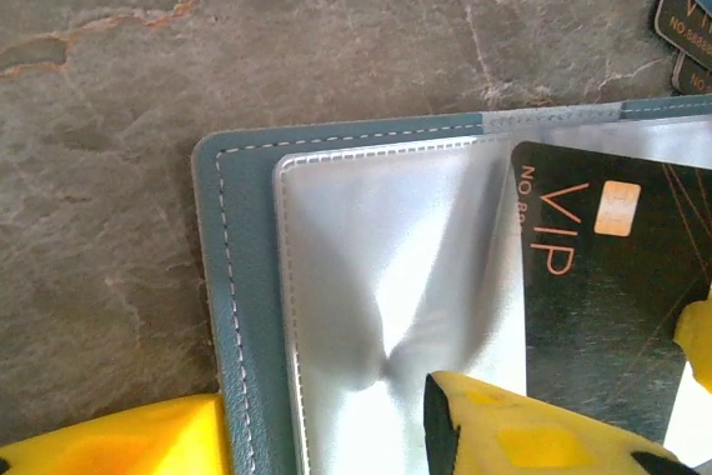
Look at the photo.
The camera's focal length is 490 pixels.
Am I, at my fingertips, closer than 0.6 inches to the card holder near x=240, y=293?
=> no
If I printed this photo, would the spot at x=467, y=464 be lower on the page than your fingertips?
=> yes
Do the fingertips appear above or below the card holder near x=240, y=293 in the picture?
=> below
